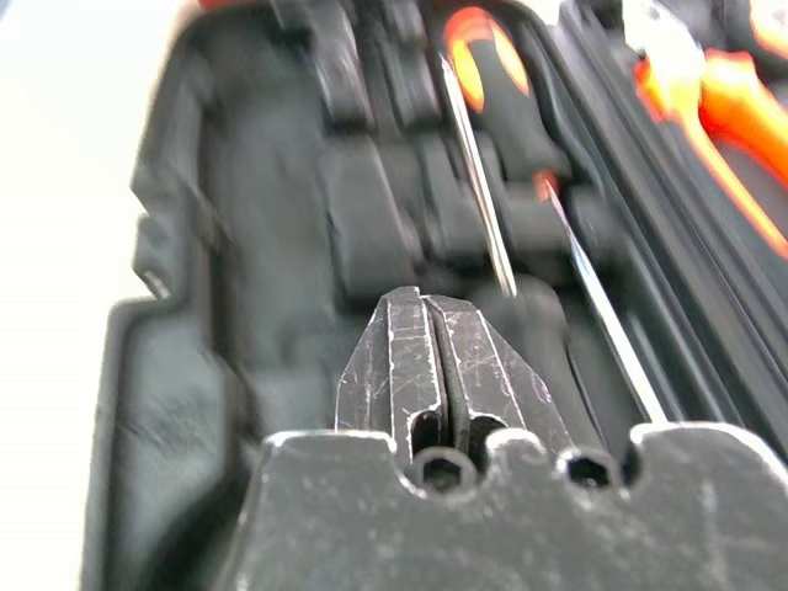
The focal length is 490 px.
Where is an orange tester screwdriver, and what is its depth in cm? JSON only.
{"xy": [712, 92], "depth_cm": 16.8}
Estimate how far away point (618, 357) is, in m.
0.124
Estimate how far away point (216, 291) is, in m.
0.129
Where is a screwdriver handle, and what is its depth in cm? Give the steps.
Position in the image: (499, 95)
Edge pixels: (473, 112), (530, 85)
Span in the image = √((530 - 473)² + (112 - 85)²) = 63 px
Physical span ≈ 2.3 cm
Distance = focal length × physical span / span in the image = 490 × 2.3 / 63 = 17.9 cm
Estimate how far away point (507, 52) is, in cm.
17.9
